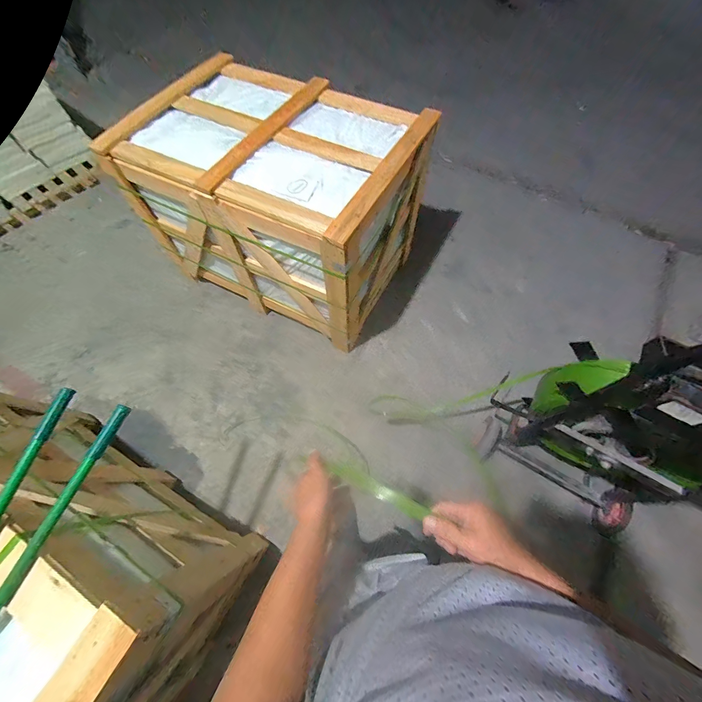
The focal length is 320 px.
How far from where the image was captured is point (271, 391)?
151.4 centimetres

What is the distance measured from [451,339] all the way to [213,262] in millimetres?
1307

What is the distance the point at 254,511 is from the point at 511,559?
1.156 meters

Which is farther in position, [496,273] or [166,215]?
[496,273]

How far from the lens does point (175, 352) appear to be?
1.671 meters

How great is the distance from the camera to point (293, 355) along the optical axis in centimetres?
162.0

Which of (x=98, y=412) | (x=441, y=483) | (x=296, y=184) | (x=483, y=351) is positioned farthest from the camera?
(x=483, y=351)

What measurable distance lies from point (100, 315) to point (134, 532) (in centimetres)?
149.2

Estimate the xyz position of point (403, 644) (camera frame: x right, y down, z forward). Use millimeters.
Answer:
(36, 204, 220)

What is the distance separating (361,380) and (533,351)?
1126 millimetres

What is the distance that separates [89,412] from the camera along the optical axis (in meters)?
1.543

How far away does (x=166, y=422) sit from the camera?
1494 millimetres

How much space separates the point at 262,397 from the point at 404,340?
77.4cm

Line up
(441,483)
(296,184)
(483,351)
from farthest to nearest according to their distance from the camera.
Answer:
(483,351) > (441,483) > (296,184)

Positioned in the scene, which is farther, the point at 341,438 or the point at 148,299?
the point at 148,299

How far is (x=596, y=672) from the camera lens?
0.616 feet

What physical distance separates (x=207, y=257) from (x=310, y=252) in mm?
712

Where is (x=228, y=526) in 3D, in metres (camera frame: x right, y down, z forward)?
(-0.477, 0.684, 1.232)

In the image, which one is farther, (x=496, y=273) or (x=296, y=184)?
(x=496, y=273)

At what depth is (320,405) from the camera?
57.63 inches

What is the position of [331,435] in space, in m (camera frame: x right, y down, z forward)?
(-0.088, 0.385, 1.439)

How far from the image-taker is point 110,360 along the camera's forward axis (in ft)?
5.510

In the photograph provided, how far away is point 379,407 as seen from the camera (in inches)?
56.20
